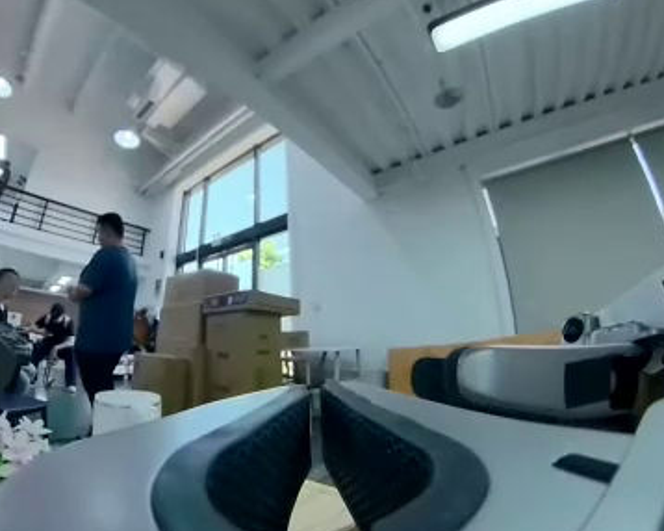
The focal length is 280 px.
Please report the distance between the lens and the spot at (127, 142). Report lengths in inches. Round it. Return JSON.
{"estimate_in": 169}

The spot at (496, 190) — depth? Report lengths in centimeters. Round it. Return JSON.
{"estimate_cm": 276}

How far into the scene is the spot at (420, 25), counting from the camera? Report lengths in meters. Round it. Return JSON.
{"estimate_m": 1.34}

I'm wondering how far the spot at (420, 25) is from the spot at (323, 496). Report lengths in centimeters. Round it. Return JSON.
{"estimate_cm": 215}

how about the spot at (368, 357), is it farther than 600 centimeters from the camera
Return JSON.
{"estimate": false}

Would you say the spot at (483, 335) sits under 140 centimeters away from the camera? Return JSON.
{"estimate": false}

